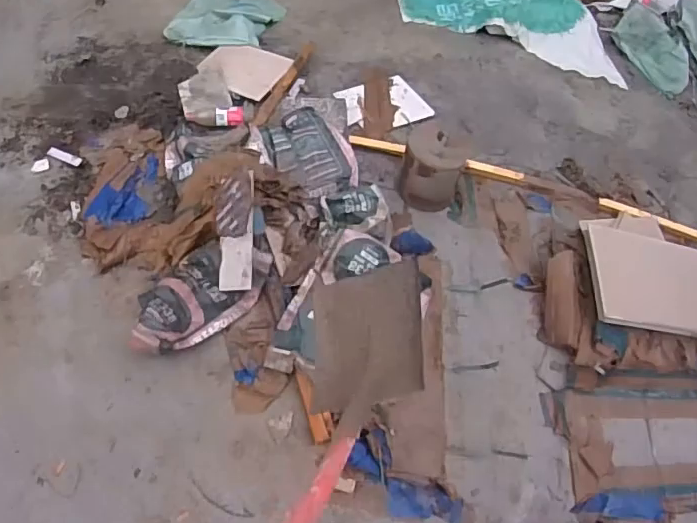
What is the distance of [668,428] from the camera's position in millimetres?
1682

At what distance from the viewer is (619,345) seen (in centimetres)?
169.0

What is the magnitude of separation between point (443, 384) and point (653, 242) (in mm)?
1011

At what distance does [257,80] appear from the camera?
2.199 m

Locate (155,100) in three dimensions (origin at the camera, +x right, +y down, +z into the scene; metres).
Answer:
(-0.666, -0.596, 2.099)

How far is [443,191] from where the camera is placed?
1.872m

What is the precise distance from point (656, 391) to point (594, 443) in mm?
342

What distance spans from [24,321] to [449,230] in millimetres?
1308

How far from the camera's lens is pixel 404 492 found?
1.392m

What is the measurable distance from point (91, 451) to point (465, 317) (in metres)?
1.092

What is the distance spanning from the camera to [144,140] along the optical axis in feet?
6.329

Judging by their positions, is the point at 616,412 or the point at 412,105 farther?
the point at 412,105

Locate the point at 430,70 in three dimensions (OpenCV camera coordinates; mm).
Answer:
(371, -771, 2431)

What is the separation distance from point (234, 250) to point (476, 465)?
82.6 cm

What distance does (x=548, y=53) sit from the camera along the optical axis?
2.722 meters

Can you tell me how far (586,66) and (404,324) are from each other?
2.188 m

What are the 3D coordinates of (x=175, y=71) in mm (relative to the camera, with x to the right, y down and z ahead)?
(-619, -740, 2213)

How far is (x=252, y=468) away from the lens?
54.39 inches

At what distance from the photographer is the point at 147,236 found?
5.597 feet
